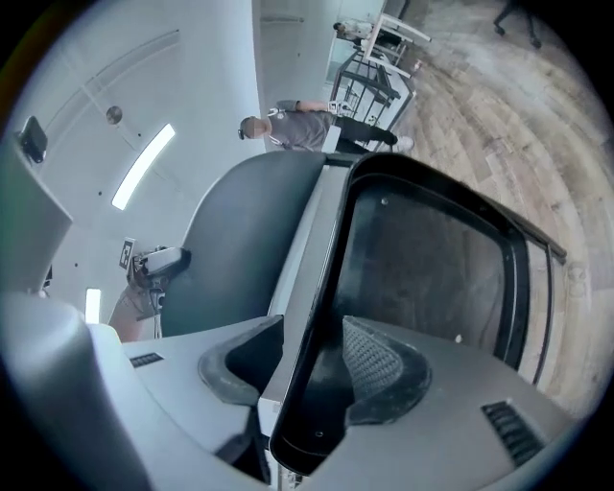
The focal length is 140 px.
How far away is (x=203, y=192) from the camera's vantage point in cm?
296.2
